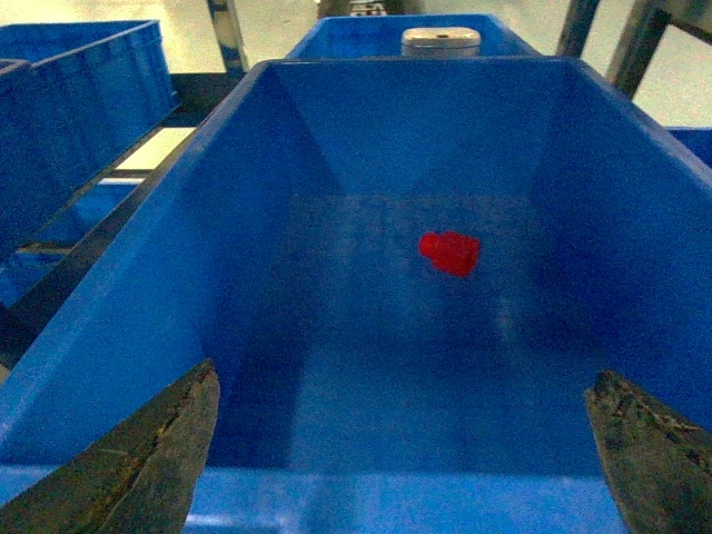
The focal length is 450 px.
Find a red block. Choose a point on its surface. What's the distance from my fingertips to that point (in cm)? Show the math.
Where the fingertips would meet: pixel (404, 377), depth: about 10.1 cm
Red block: pixel (450, 253), depth: about 45.6 cm
Forward = object depth - fingertip depth = 45.6 - 10.1 = 35.5 cm
Right of the fingertips: about 7.8 cm
Down from the fingertips: about -4.7 cm
Total distance = sqrt(forward^2 + right^2 + down^2) = sqrt(35.5^2 + 7.8^2 + (-4.7)^2) = 36.6 cm
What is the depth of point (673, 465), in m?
0.076
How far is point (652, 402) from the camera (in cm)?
8.6
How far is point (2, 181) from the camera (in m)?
0.507
